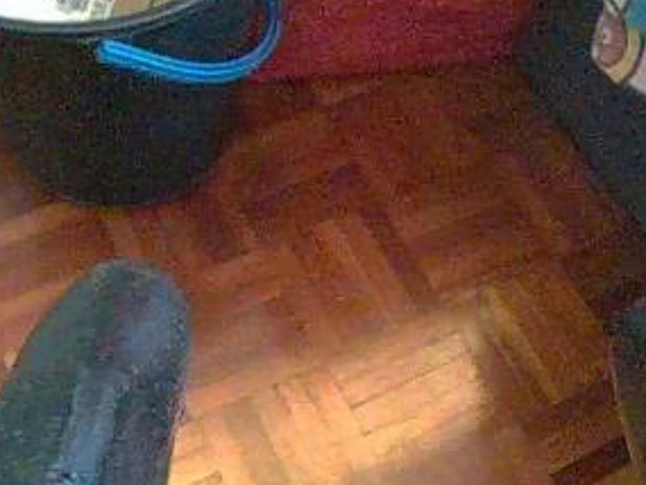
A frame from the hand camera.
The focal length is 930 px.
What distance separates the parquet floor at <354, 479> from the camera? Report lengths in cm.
76.4
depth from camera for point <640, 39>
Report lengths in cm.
70.3
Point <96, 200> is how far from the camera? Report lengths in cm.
86.2
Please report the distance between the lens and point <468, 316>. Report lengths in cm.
85.0
